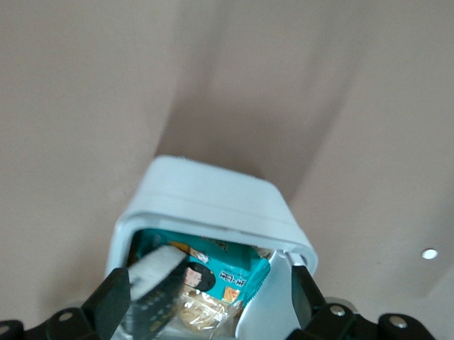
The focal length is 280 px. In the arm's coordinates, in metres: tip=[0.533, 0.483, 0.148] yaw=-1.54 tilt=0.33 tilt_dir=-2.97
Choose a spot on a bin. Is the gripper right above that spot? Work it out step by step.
Bin: pixel (186, 196)
Spot straight below the gripper: (210, 237)
Error right in the picture ≈ -0.018 m
Error up in the picture ≈ 0.015 m
Picture right, in the arm's axes = (cos(yaw), sin(yaw)) = (cos(-1.54), sin(-1.54)) = (0.031, -1.000)
Picture up, in the arm's axes = (-sin(yaw), cos(yaw)) = (1.000, 0.031)
Move = error right * picture right + error up * picture up = -0.018 * (0.031, -1.000) + 0.015 * (1.000, 0.031) = (0.014, 0.018) m
Target = tip + move = (0.533, 0.483) + (0.014, 0.018) = (0.547, 0.501) m
Length of the move = sqrt(0.014^2 + 0.018^2) = 0.023 m
Lined up (within 0.02 m)? 0.023 >= 0.02, so no
